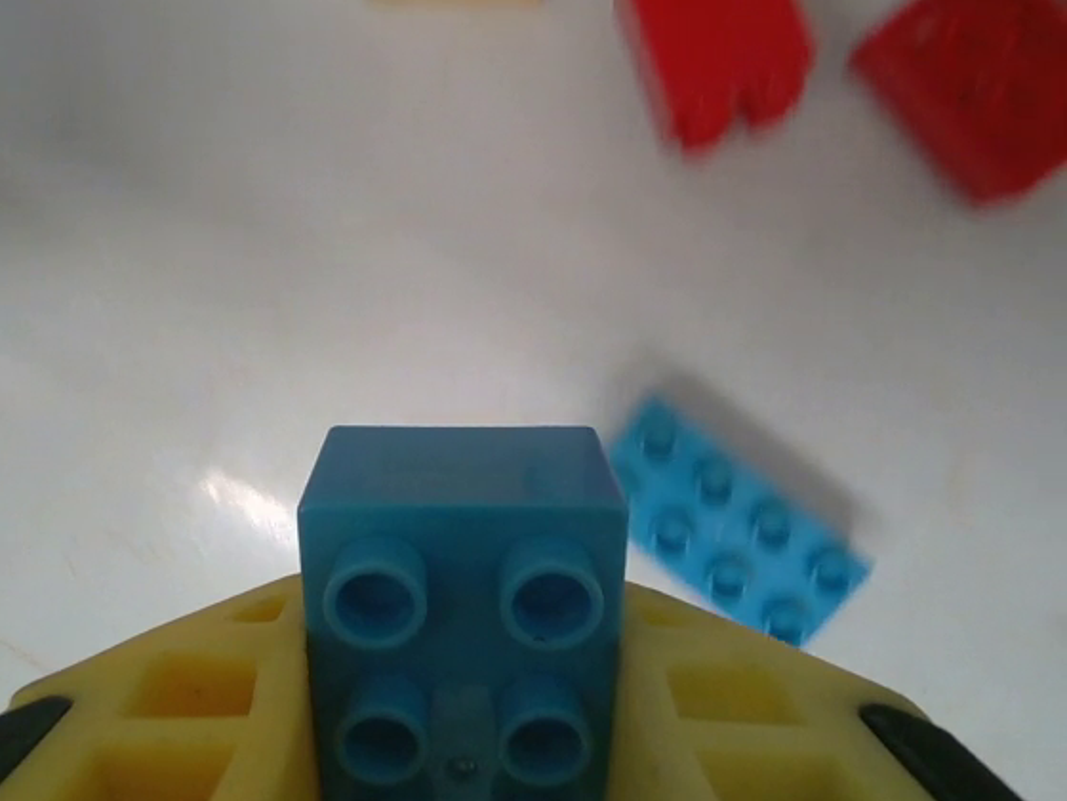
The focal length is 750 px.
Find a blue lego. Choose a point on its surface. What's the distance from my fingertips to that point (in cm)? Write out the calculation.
Where the fingertips would meet: pixel (464, 618), depth ~ 9.4 cm
Blue lego: pixel (463, 550), depth ~ 7.2 cm
Forward = object depth - fingertip depth = 7.2 - 9.4 = -2.2 cm
Right of the fingertips ~ 0.0 cm
Down from the fingertips ~ -1.4 cm
Straight-line distance = sqrt(forward**2 + right**2 + down**2) = sqrt((-2.2)**2 + 0.0**2 + (-1.4)**2) = 2.6 cm
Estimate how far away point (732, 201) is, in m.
0.190
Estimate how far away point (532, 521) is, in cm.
7.2
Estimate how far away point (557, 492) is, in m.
0.074
